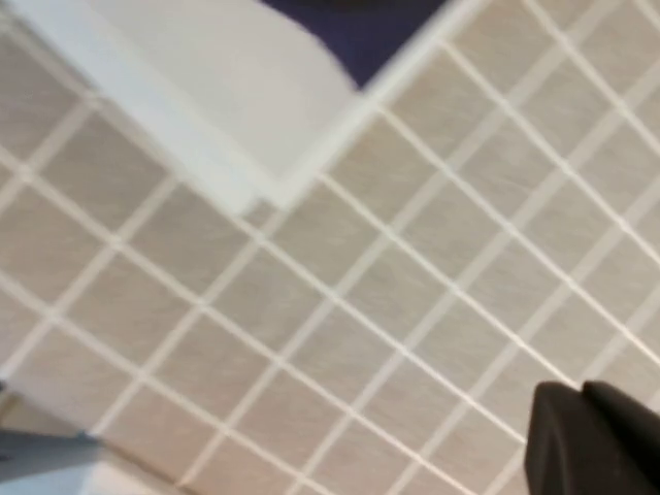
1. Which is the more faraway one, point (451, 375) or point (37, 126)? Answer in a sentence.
My answer is point (451, 375).
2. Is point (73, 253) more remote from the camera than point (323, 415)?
no
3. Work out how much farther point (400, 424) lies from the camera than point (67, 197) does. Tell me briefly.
Close to 5.8 cm.
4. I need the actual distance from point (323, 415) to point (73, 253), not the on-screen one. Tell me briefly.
Around 14.3 cm.
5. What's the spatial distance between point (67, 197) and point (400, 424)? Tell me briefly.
About 19.7 cm.
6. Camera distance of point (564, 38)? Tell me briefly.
30.5 cm from the camera.
